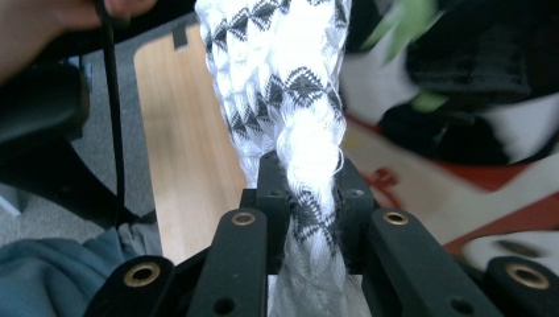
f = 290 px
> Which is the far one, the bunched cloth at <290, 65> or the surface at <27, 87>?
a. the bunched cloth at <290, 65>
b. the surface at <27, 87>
b.
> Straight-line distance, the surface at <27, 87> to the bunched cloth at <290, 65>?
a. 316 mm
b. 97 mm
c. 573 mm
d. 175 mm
a.
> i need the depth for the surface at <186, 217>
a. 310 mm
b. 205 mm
a.
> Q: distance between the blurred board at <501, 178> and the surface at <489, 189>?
9 mm
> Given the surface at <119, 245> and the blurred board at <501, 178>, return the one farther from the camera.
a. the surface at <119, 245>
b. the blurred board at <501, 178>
a.
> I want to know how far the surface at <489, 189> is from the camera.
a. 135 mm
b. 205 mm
a.
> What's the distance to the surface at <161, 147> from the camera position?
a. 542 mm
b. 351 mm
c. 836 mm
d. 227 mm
b.
